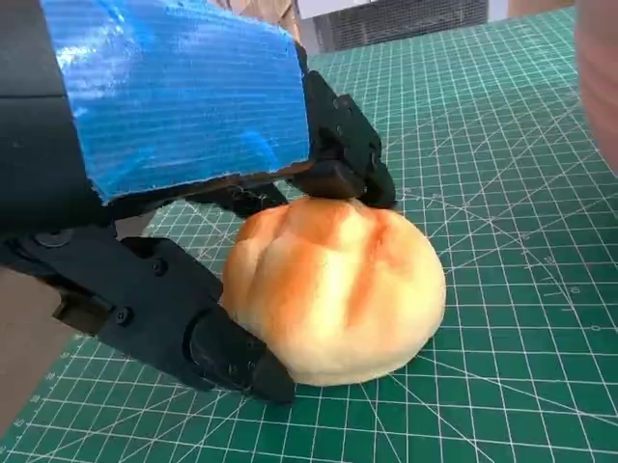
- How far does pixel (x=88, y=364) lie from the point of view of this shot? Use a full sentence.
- Pixel (x=88, y=364) lies at roughly 16 cm from the camera.
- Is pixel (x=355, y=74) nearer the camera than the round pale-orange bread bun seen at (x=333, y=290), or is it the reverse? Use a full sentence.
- Comparing pixel (x=355, y=74) with the round pale-orange bread bun seen at (x=333, y=290), the nearer to the camera is the round pale-orange bread bun seen at (x=333, y=290).
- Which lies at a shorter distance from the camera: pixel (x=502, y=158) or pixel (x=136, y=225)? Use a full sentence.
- From the camera's viewpoint, the closer of pixel (x=502, y=158) and pixel (x=136, y=225) is pixel (x=502, y=158).
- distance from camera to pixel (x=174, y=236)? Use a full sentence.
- Relative to the camera, pixel (x=174, y=236) sits at a depth of 22 cm.
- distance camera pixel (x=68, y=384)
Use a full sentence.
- In this image, the depth of pixel (x=68, y=384) is roughly 16 cm.
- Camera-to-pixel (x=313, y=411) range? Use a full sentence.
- Along the camera's viewing axis, pixel (x=313, y=411) is 12 cm out.
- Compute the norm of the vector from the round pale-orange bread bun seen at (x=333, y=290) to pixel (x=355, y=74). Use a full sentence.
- The real-world distance between the round pale-orange bread bun seen at (x=333, y=290) and pixel (x=355, y=74) is approximately 28 cm.
